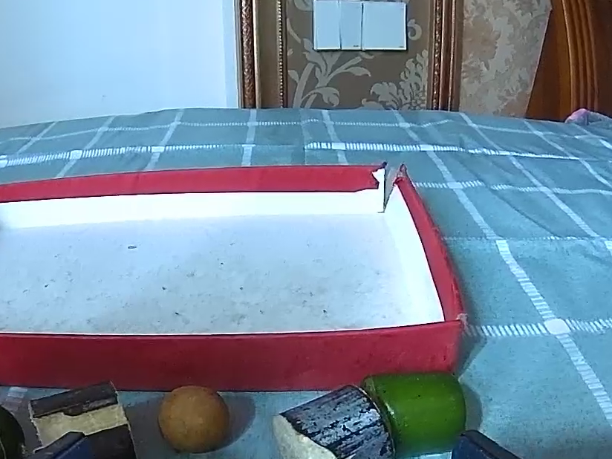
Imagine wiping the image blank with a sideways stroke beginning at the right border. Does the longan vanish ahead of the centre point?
No

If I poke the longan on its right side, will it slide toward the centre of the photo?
No

